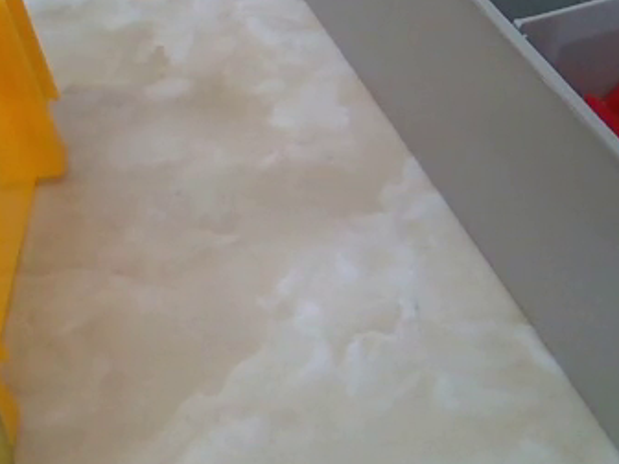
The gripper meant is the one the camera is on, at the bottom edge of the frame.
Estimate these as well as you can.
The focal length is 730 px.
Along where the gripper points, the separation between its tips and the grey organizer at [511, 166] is 9.3 centimeters.
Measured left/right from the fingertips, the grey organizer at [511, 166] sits 3.6 centimeters to the right.
